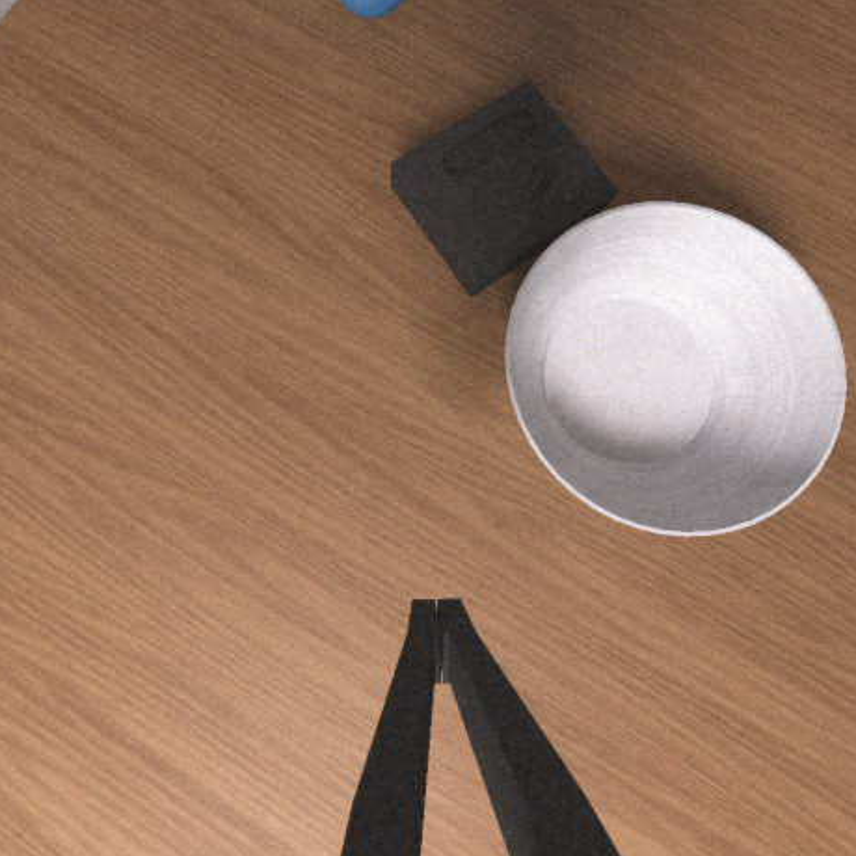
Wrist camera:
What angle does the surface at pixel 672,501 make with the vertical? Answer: 37°
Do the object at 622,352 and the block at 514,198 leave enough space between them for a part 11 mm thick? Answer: Yes
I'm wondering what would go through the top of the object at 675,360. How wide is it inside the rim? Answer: 166 mm
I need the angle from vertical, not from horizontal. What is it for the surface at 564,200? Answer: 90°
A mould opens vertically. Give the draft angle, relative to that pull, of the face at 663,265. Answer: 39°
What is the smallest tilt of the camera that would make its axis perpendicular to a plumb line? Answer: 83°
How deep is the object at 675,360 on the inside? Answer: 45 mm
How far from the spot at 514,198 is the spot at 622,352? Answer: 112 mm
